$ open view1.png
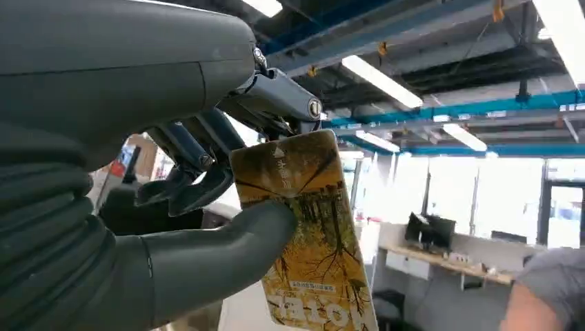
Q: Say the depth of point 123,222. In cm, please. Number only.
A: 61
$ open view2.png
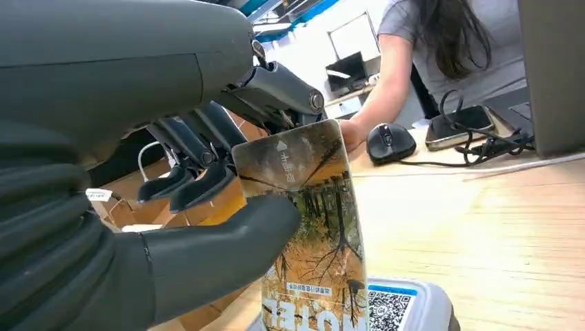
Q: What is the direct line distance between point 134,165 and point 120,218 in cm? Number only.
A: 48
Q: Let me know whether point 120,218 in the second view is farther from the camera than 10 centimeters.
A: yes
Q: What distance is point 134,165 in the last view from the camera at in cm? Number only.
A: 74
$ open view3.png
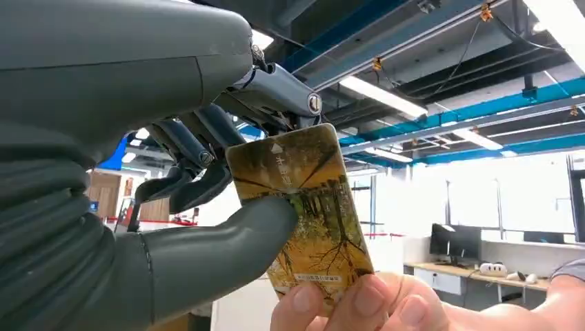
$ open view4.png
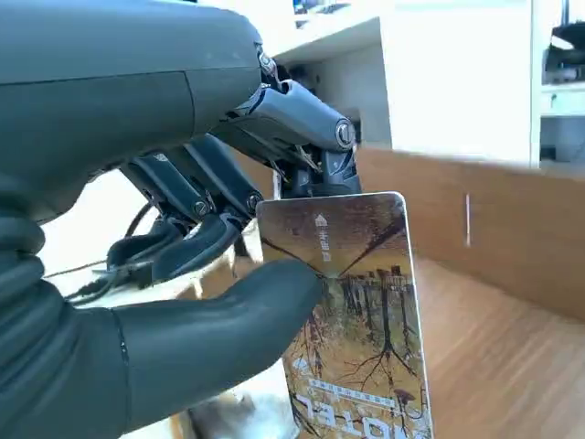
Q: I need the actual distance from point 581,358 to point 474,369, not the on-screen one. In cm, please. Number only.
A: 4
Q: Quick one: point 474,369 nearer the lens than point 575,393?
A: no
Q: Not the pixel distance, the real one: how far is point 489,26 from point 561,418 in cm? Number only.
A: 34
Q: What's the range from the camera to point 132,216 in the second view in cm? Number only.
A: 33
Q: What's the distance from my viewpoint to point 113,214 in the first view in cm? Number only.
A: 60
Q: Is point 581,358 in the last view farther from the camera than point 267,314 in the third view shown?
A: no
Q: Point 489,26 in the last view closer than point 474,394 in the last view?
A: no
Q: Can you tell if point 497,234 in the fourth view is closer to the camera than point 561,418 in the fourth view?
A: no
